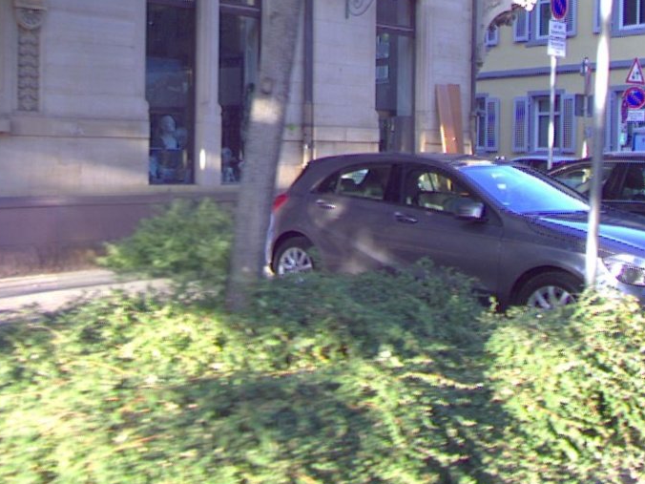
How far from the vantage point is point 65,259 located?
10.5m

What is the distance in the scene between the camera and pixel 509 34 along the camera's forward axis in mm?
32236

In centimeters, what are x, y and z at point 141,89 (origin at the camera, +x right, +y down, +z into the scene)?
(-219, -177, 1118)

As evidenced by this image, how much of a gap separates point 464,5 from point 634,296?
429 inches

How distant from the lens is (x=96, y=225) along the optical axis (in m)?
10.2

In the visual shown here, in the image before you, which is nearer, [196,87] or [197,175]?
[197,175]

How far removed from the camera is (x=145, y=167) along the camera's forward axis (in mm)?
11325

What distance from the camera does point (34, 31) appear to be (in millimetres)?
10029

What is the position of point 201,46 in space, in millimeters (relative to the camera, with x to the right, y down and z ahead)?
(-2534, -3932, 19456)

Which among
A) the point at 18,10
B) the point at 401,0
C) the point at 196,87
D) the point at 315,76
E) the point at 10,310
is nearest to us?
the point at 10,310

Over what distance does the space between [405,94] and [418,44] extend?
83 centimetres

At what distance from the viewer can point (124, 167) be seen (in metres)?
11.1

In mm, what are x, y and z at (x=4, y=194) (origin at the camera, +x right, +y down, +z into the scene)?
(-3452, -489, 9931)

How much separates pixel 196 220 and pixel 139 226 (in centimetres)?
87

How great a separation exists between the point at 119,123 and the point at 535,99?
903 inches

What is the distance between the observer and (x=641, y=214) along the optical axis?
7.78 m

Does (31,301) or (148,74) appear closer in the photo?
(31,301)

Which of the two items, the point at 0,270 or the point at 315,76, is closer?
the point at 0,270

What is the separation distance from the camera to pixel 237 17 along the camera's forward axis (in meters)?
14.7

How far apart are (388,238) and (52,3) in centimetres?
472

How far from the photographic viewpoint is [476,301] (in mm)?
6446

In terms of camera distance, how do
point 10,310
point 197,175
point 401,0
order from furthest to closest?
point 401,0 → point 197,175 → point 10,310

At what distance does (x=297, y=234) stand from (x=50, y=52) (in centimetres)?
355
